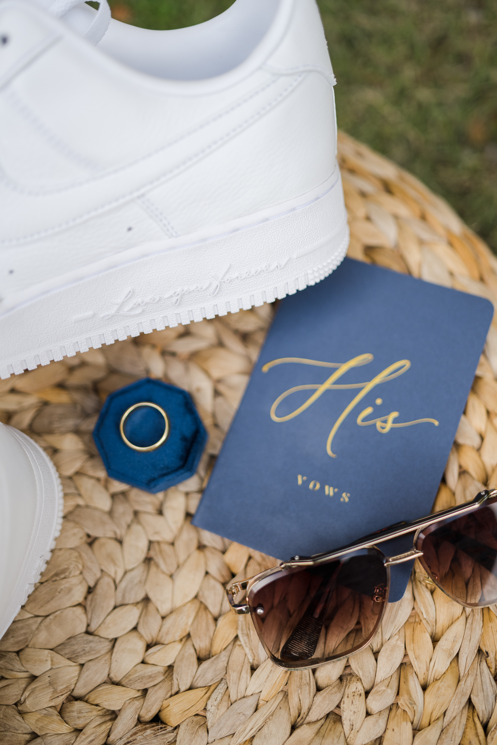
Looking at the picture, what's the actual width of the octagonal ring box at (150, 433)? A rough figure will do.
around 5cm
Let me know the length of the brown tinted lens at (319, 607). A rough figure will do.
around 6cm
Teleop here, how wide is the gold wedding band so I can set the jaws? A rough figure will do.
around 2cm
The octagonal ring box at (150, 433) — depth? A rough figure will do.
around 25cm
